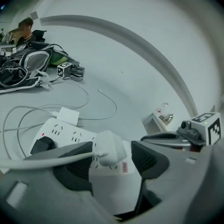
(1) Estimate depth: the small white adapter near (68, 116). (Unit: centimetres) Tell me briefly.
Solution: That's 15 centimetres.
(2) Estimate depth: the white power strip near (66, 131). (Unit: centimetres) Tell me briefly.
Solution: That's 12 centimetres.
(3) Estimate depth: the spot at pixel (148, 82). (Unit: centimetres) Tell me briefly.
Solution: That's 86 centimetres.
(4) Estimate depth: the spot at pixel (83, 72). (Unit: centimetres) Tell me briefly.
Solution: That's 36 centimetres.
(5) Estimate depth: the spot at pixel (136, 59). (Unit: centimetres) Tell me briefly.
Solution: That's 73 centimetres.
(6) Estimate depth: the spot at pixel (162, 61). (Unit: centimetres) Tell me briefly.
Solution: That's 66 centimetres.
(7) Find the depth of the spot at pixel (128, 80). (Unit: centimetres) Tell me briefly.
Solution: It's roughly 89 centimetres from the lens.
(8) How far is it from the white power strip near (66, 131) over to the small white adapter near (68, 116), in centimetres? Tell me briefly.
Solution: About 5 centimetres.
